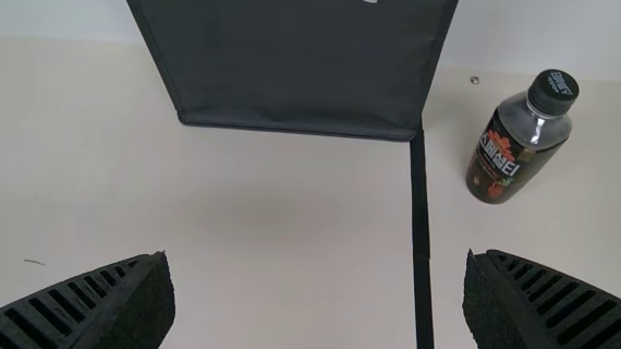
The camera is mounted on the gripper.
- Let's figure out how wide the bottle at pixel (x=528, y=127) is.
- 7.0 cm
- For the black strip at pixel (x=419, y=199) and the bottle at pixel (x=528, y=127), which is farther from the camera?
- the black strip
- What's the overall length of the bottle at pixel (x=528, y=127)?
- 16.2 cm
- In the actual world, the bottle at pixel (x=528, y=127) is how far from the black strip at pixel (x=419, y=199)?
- 14.9 cm
